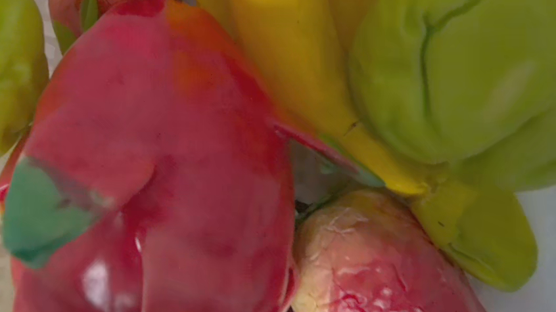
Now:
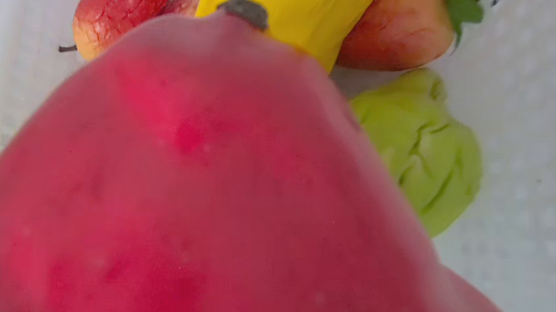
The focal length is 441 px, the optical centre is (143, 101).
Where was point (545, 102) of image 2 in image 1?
out of view
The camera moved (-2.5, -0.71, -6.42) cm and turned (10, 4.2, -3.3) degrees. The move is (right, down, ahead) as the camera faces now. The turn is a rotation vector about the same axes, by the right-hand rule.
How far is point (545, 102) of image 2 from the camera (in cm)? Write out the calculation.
Match in image 1: out of view, so can't triangulate
Depth ≈ 15.5 cm
